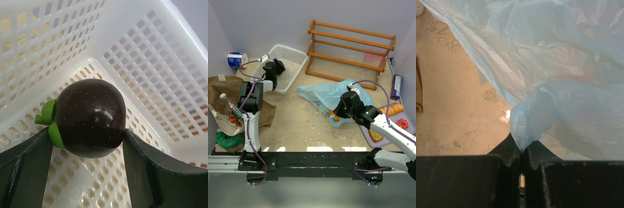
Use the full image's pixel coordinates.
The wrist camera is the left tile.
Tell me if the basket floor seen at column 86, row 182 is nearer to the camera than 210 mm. Yes
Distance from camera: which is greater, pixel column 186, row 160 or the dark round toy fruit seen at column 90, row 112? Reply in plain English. Comparing the dark round toy fruit seen at column 90, row 112 and pixel column 186, row 160, the more distant object is pixel column 186, row 160.
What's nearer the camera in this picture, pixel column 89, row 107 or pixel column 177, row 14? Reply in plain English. Of pixel column 89, row 107 and pixel column 177, row 14, the lower depth value goes to pixel column 89, row 107.
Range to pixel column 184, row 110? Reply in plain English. The z-distance from the camera to pixel column 184, row 110 is 213 mm.
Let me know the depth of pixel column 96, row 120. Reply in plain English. The image puts pixel column 96, row 120 at a depth of 117 mm.
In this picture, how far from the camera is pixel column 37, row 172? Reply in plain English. Pixel column 37, row 172 sits 105 mm from the camera.
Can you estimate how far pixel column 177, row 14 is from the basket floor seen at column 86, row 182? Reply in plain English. The basket floor seen at column 86, row 182 and pixel column 177, row 14 sit about 187 mm from each other.
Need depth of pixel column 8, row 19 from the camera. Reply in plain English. Pixel column 8, row 19 sits 93 mm from the camera.
